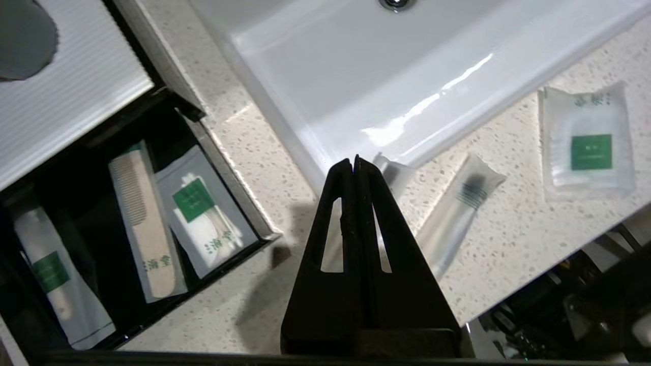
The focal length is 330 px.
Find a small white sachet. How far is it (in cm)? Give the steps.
Position in the image: (588, 147)
Edge pixels: (583, 93), (590, 198)
Apparent size = sqrt((590 - 583)^2 + (198 - 93)^2) = 105 px
Actual size: about 8.6 cm
Distance from the camera = focal length * actual size / apparent size = 330 * 8.6 / 105 = 27.0 cm
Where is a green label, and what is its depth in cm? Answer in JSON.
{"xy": [193, 199], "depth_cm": 28.3}
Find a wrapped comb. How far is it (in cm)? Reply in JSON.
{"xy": [142, 218], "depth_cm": 28.7}
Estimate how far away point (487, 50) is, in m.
0.438
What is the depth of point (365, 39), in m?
0.455
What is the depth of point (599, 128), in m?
0.265
